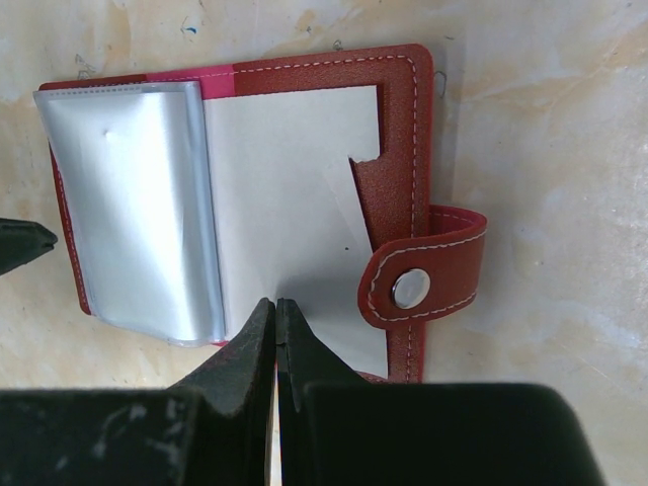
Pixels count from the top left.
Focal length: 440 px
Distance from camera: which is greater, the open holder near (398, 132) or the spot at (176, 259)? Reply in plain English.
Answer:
In terms of distance to the camera, between the open holder near (398, 132) and the spot at (176, 259) the larger belongs to the spot at (176, 259).
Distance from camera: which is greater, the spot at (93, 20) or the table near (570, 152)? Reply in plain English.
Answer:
In terms of distance to the camera, between the spot at (93, 20) and the table near (570, 152) the larger belongs to the spot at (93, 20).
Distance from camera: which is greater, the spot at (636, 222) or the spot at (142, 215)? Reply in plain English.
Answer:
In terms of distance to the camera, between the spot at (636, 222) and the spot at (142, 215) the larger belongs to the spot at (142, 215).
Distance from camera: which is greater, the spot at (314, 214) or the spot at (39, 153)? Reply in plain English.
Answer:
In terms of distance to the camera, between the spot at (314, 214) and the spot at (39, 153) the larger belongs to the spot at (39, 153).
